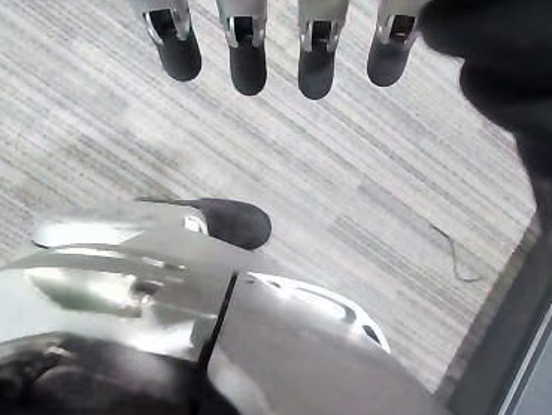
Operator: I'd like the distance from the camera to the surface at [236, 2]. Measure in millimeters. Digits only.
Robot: 147
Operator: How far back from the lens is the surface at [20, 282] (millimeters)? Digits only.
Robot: 150
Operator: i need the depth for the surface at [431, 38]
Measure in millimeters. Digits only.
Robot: 70
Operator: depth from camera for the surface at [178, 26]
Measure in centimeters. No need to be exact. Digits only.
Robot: 15
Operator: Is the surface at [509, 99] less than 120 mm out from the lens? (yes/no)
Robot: Yes
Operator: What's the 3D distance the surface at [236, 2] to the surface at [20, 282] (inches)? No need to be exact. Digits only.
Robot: 4
